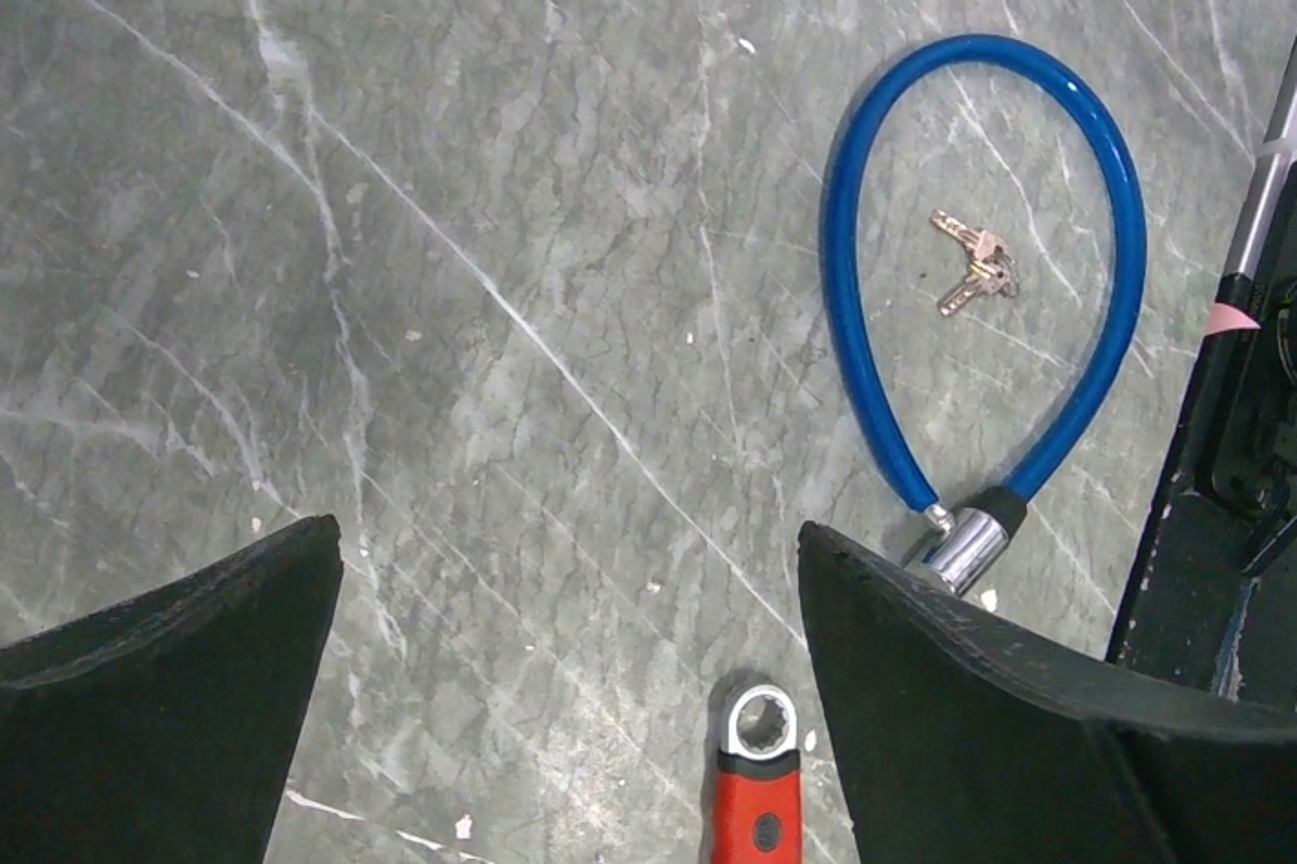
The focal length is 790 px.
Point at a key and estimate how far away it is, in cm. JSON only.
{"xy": [980, 242], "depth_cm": 35.6}
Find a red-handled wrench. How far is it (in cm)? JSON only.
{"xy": [759, 839], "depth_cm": 29.8}
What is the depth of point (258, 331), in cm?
27.1
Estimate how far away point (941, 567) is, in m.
0.32
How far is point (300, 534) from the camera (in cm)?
13.2
